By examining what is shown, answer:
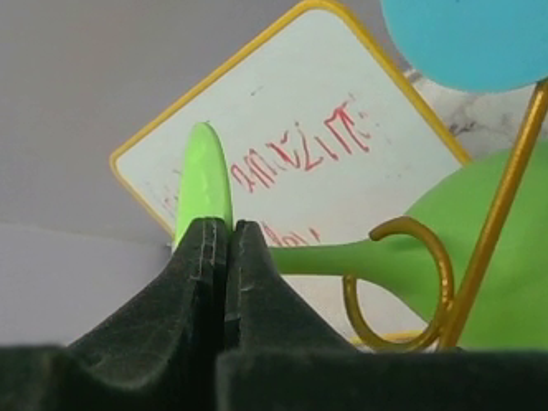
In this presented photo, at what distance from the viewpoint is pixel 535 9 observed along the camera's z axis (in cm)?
13.8

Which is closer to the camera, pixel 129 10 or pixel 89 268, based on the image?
pixel 129 10

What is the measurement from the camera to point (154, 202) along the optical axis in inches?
25.32

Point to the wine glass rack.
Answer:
(515,162)

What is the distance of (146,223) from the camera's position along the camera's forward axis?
99.6cm

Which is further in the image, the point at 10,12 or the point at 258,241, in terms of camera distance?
the point at 10,12

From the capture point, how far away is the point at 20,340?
2.963 ft

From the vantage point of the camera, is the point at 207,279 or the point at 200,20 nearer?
the point at 207,279

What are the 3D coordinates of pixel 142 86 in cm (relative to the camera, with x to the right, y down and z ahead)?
(-13.2, -11.9, 63.8)

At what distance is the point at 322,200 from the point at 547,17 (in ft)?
1.223

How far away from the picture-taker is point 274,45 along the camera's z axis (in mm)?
424

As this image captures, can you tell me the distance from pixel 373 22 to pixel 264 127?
0.168 m

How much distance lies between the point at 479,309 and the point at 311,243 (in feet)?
1.229

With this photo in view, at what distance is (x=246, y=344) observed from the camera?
8.0cm

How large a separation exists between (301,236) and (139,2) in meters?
0.237

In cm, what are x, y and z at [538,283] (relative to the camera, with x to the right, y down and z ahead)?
(7.0, 2.0, 17.4)

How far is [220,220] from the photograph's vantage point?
0.144 meters

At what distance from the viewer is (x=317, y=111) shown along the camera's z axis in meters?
0.444
